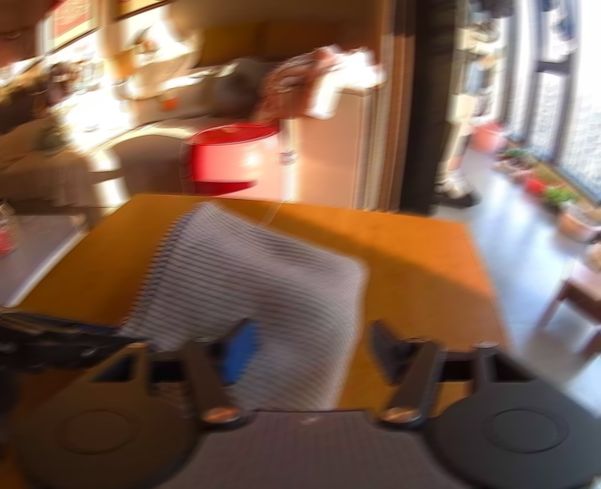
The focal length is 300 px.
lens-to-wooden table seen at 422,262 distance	13 inches
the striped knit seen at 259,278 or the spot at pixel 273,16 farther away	The spot at pixel 273,16
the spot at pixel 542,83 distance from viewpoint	81 inches
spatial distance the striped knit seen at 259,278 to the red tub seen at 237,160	20 inches
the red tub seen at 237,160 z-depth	25 inches
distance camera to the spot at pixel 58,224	25 inches
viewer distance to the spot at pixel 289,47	53 inches
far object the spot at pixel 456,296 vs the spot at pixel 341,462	The spot at pixel 456,296
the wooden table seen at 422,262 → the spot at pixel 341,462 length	12 inches
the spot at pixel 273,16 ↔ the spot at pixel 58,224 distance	56 inches
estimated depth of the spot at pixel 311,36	52 inches
